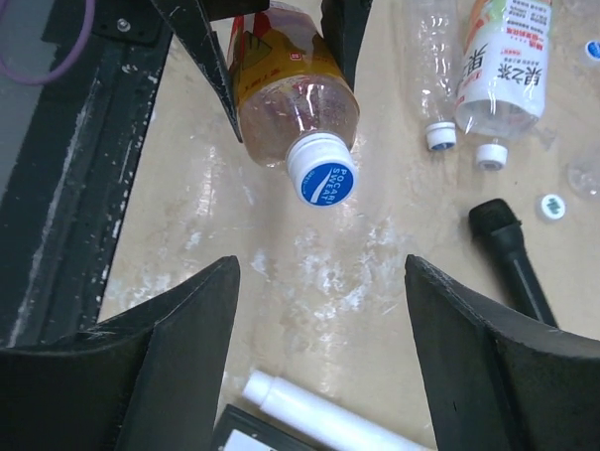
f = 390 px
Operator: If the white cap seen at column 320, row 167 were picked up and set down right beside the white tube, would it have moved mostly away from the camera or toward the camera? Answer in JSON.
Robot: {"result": "away from the camera"}
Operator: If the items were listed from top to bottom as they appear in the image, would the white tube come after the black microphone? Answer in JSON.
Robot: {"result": "yes"}
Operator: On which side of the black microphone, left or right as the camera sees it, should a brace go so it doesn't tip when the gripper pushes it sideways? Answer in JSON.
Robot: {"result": "right"}
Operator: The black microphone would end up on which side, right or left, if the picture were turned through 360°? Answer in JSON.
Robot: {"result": "right"}
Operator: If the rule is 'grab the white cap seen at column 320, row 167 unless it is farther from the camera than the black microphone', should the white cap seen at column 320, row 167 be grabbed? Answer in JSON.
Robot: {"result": "yes"}
